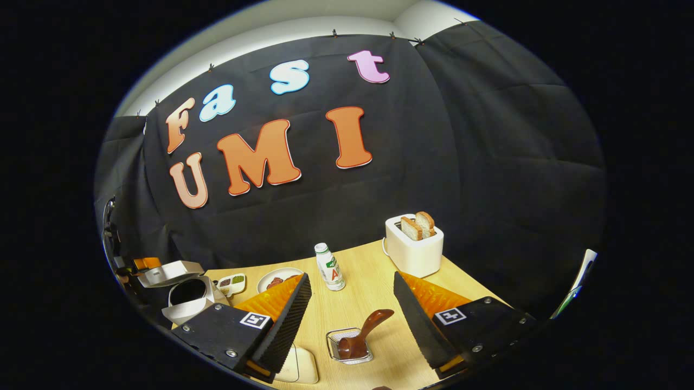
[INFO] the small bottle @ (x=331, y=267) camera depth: 45.1cm.
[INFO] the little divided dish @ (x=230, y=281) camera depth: 55.0cm.
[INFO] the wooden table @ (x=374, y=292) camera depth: 43.7cm.
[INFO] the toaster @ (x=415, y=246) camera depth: 40.4cm.
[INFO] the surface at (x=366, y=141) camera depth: 70.7cm.
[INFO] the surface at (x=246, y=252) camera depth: 75.6cm.
